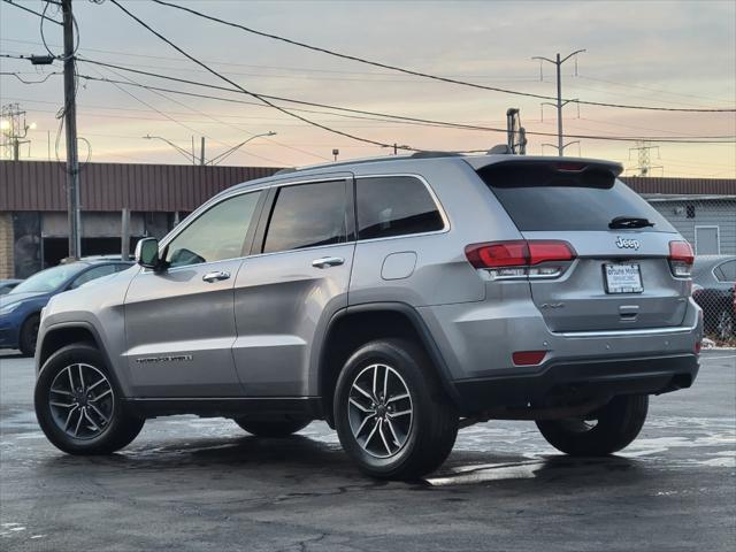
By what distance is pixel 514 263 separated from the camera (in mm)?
7500

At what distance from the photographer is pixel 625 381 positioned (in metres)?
7.75

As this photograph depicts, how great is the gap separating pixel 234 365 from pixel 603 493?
2.57 m

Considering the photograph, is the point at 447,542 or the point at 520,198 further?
the point at 520,198

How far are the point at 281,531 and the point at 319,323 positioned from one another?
6.42 ft

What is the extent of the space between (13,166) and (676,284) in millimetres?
39597

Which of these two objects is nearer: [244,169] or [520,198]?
[520,198]

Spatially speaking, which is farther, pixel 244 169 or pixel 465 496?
pixel 244 169

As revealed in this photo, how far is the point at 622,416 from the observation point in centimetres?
897

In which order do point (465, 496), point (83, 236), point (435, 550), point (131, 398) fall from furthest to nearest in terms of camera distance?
point (83, 236)
point (131, 398)
point (465, 496)
point (435, 550)

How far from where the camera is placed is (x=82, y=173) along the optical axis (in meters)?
46.1

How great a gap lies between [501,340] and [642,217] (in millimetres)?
1417

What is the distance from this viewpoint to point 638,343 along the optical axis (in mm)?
7801

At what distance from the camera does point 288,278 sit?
852 cm

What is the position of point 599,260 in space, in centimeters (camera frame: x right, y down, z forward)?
(130, -9, 777)

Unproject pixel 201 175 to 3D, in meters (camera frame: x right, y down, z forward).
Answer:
(-5.91, -3.58, 49.09)

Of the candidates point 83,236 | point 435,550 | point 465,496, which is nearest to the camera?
point 435,550

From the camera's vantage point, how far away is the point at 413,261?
7.87 meters

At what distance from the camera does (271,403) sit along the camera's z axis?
8.64 metres

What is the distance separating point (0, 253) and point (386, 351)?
39276 millimetres

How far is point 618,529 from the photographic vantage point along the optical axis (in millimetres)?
6453

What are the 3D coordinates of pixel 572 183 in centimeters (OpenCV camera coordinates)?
(122, -55, 826)

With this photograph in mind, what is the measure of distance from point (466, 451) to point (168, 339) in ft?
7.19
